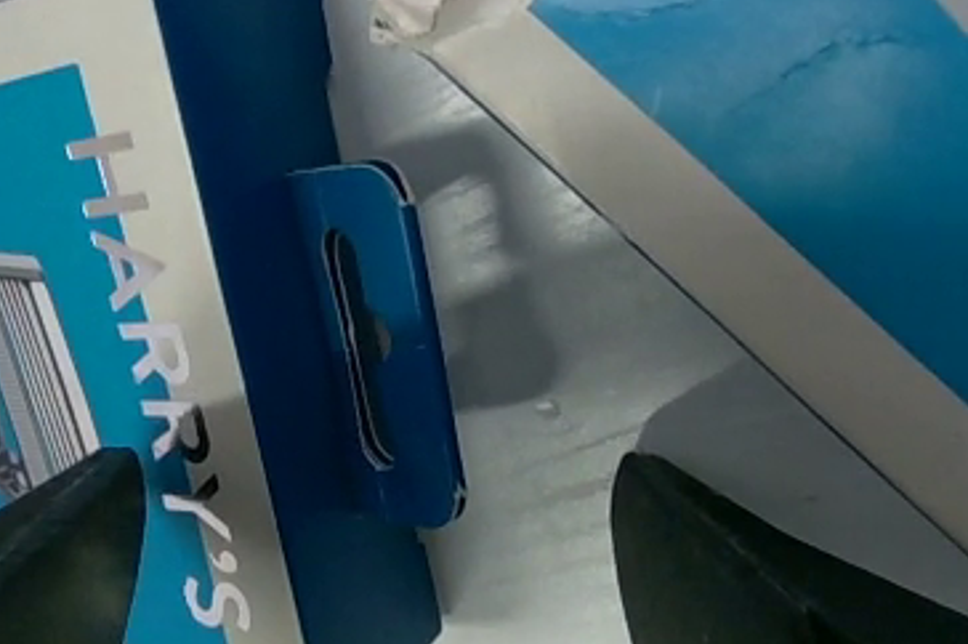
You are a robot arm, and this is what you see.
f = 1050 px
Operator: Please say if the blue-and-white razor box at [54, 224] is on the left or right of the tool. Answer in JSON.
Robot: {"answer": "left"}
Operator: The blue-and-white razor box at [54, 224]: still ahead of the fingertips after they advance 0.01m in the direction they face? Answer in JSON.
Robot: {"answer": true}
